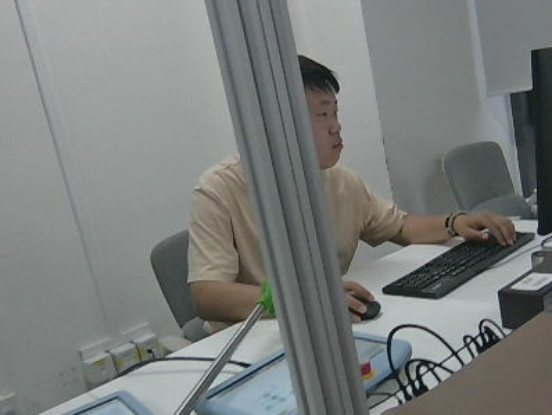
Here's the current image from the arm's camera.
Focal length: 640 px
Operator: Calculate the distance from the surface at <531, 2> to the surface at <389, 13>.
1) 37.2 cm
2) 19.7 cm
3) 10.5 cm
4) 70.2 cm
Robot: 4
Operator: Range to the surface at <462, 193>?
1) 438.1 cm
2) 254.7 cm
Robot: 2
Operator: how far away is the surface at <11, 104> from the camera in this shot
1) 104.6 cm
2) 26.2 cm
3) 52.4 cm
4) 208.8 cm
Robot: 4
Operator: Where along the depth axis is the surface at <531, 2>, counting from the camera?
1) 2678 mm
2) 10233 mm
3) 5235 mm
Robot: 1
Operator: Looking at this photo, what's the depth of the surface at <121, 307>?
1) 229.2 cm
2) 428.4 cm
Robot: 1
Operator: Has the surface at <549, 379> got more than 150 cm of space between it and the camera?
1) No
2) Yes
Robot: 1
